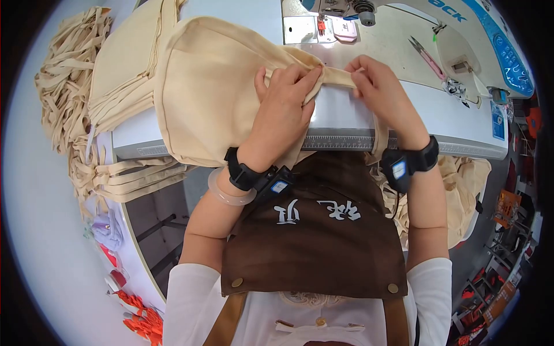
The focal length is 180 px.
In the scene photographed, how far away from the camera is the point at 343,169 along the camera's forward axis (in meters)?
0.393

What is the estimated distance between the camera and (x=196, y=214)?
26.9 centimetres

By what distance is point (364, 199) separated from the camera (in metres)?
0.381

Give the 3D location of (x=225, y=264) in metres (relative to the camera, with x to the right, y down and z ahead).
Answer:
(-0.063, 0.117, 0.193)

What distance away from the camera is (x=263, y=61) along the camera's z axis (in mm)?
231

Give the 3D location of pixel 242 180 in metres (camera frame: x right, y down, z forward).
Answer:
(-0.045, 0.013, 0.233)

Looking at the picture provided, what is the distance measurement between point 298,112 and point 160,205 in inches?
57.88

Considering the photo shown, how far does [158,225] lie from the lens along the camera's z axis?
0.976 meters

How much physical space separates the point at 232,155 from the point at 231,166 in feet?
0.050

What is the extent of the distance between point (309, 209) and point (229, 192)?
0.126 metres

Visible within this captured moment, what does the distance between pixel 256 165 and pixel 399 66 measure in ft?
0.978

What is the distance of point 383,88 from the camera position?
0.167m

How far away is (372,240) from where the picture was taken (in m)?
0.199

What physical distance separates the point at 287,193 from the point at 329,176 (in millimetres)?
136

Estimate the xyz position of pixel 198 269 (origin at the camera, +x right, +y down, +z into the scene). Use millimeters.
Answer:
(-109, 139, 205)

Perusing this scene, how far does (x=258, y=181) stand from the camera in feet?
0.843

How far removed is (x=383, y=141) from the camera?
0.795ft
